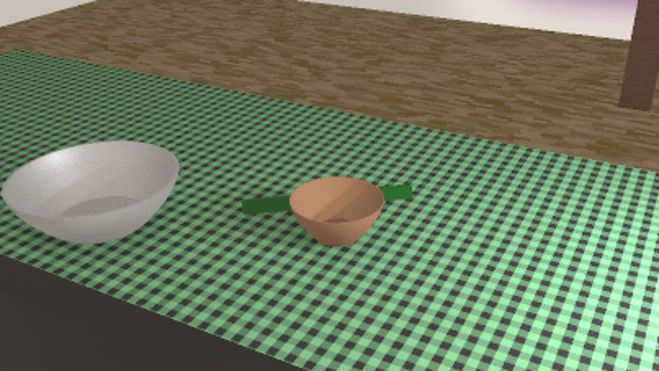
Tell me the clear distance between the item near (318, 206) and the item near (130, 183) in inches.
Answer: 6.2
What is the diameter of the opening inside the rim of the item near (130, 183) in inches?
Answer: 8.6
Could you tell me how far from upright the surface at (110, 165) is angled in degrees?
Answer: 36
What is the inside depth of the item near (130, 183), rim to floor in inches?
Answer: 2.6
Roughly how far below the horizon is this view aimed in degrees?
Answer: 28
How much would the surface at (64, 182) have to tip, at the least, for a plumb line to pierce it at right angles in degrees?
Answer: 51
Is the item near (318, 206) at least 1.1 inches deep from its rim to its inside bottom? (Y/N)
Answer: Y.
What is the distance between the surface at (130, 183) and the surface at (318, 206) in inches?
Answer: 11.5
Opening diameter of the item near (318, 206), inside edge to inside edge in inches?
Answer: 4.8
